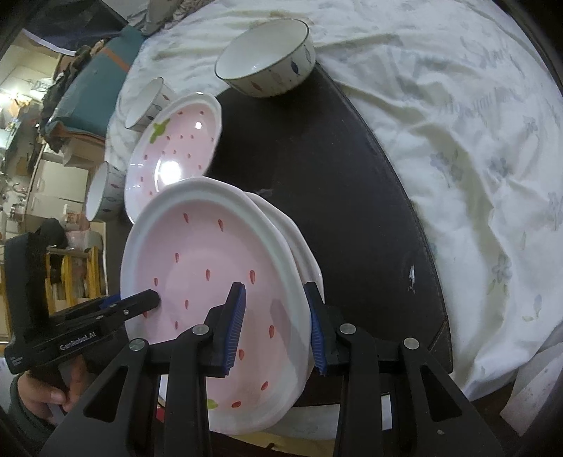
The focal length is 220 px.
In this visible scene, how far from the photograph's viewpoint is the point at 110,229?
0.354 m

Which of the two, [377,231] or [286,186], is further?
[286,186]

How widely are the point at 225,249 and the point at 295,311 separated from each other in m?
0.074

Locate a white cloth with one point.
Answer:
[457, 140]

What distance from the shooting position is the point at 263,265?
128 millimetres

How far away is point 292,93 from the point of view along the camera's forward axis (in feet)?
0.678

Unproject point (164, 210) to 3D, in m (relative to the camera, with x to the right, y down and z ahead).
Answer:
(-0.092, -0.020, 0.167)

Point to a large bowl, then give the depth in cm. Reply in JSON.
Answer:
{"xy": [267, 59], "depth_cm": 21.8}

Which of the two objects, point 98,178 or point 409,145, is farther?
point 98,178

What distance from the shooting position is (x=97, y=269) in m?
1.138

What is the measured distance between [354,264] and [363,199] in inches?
2.07

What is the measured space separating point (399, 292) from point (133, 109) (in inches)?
19.90

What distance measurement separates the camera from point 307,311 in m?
0.093

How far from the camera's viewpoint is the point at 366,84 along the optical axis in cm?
16.3

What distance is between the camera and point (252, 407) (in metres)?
0.104

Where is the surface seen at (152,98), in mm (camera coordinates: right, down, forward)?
(-202, -227, 270)

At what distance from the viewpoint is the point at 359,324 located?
14.7 cm

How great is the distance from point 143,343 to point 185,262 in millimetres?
113

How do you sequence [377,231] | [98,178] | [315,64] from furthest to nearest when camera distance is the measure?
[98,178] > [315,64] > [377,231]
